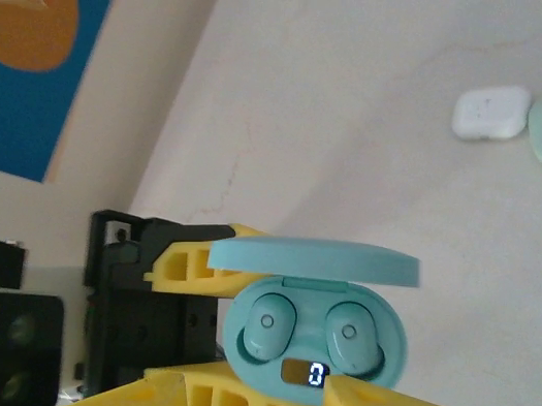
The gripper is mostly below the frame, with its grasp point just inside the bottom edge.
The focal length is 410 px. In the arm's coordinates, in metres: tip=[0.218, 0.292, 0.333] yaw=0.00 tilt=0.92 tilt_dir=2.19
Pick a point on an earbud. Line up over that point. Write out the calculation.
Earbud: pixel (273, 314)
Spot straight below the gripper: (484, 361)
Offset right in the image ≈ -0.014 m
Offset up in the image ≈ 0.021 m
Image right, in the arm's axes = (cos(yaw), sin(yaw)) = (cos(0.00), sin(0.00)) = (1.000, 0.000)
Image up, in the arm's axes = (-sin(yaw), cos(yaw)) = (0.000, 1.000)
Move = offset right × image right + offset up × image up = -0.014 × (1.000, 0.000) + 0.021 × (0.000, 1.000) = (-0.014, 0.021) m
New position = tip + move = (0.218, 0.292) + (-0.014, 0.021) = (0.204, 0.313) m
Distance to move = √((-0.014)² + 0.021²) = 0.025 m
Lined up before moving (within 0.02 m)? 0.025 ≥ 0.02, so no
